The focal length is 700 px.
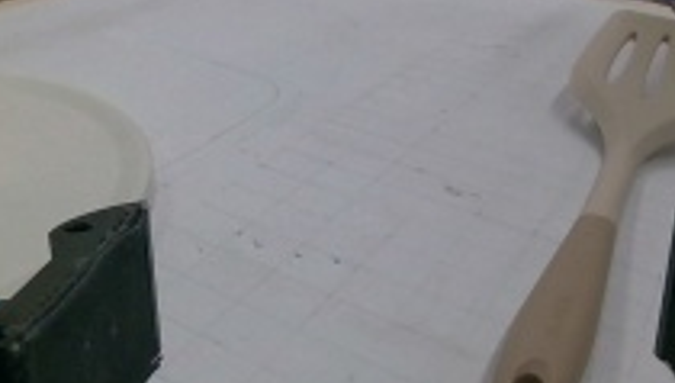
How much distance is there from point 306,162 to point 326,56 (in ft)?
0.457

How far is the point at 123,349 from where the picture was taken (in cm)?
8.8

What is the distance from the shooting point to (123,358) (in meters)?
0.088

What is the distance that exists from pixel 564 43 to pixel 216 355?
37.3 cm

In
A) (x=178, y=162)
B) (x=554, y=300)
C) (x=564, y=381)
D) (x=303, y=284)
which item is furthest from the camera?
(x=178, y=162)

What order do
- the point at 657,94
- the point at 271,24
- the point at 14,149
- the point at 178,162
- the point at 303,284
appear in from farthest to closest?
the point at 271,24 > the point at 657,94 > the point at 178,162 > the point at 14,149 > the point at 303,284

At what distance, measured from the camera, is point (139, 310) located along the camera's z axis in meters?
0.094

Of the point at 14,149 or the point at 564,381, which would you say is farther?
the point at 14,149

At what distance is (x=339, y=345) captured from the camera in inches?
8.32

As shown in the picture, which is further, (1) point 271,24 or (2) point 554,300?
(1) point 271,24

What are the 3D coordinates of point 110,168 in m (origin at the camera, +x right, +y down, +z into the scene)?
(-0.089, -0.009, 0.275)

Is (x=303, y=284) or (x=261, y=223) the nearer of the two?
(x=303, y=284)

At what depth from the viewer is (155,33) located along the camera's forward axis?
44.9cm

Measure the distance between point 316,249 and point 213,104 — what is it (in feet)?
0.447

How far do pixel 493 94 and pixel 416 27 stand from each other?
122 mm

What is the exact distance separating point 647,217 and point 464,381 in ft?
0.444

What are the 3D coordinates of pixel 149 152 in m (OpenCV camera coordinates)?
(-0.078, -0.016, 0.288)

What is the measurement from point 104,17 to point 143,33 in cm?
4.4

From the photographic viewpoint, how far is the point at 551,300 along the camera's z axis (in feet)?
0.692

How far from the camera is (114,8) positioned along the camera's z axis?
1.613 ft

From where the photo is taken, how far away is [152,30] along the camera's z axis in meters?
0.453

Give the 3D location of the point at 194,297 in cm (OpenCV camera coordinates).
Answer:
(-4.7, 3.5, 22.7)

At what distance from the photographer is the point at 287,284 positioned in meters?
0.236
